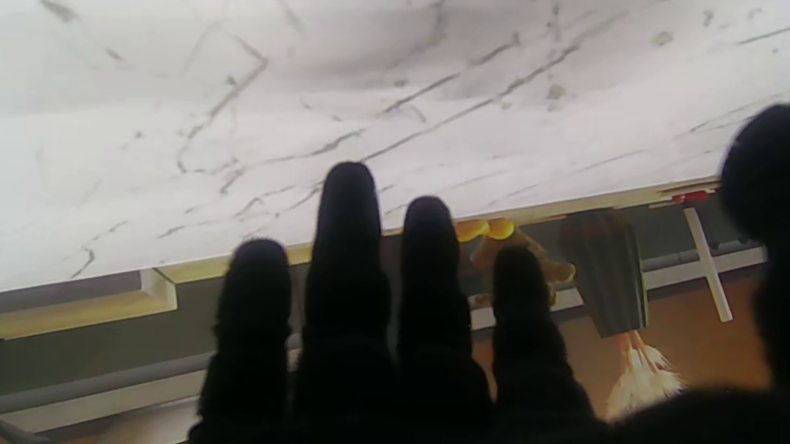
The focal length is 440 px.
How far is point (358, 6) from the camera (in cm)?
11.3
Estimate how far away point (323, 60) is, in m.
0.132
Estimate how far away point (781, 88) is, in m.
0.217
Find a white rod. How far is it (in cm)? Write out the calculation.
Position in the image: (690, 211)
Edge pixels: (688, 207), (727, 321)
Apparent size = √((727 − 688)² + (321 − 207)²) = 120 px
Physical size ≈ 18.8 cm
Depth = focal length × physical size ÷ apparent size = 440 × 18.8 ÷ 120 = 68.9 cm
